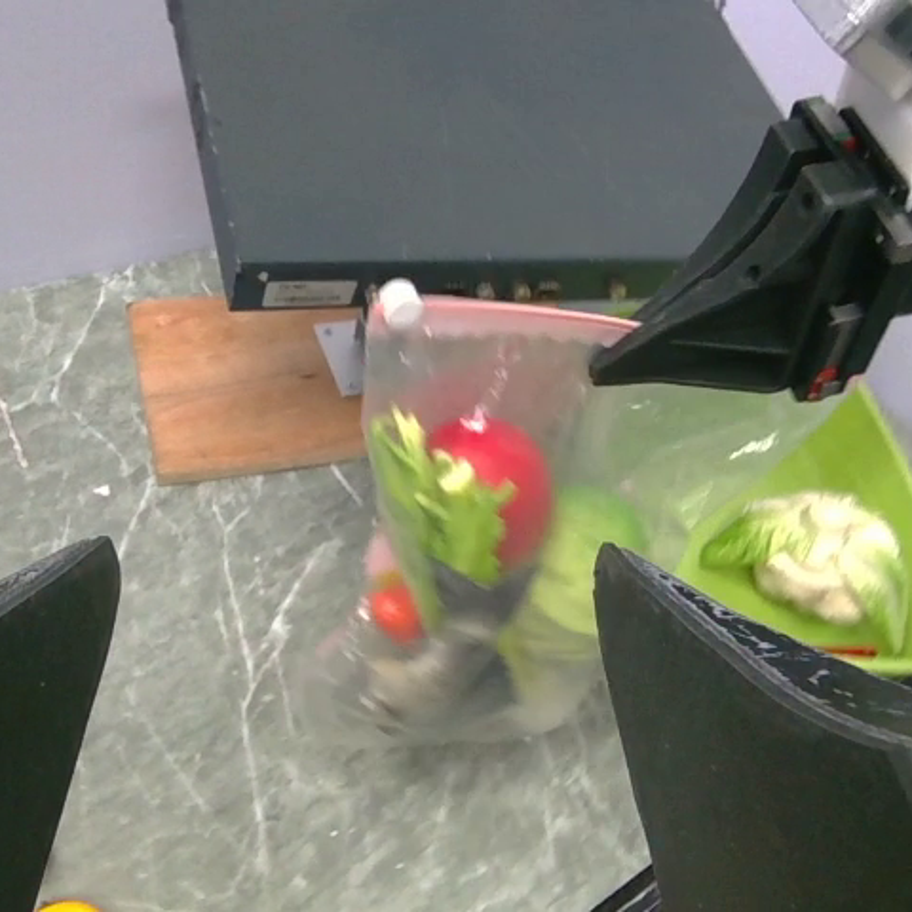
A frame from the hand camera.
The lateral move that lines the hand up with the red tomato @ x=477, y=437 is 2 inches right.
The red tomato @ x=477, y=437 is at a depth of 15 inches.
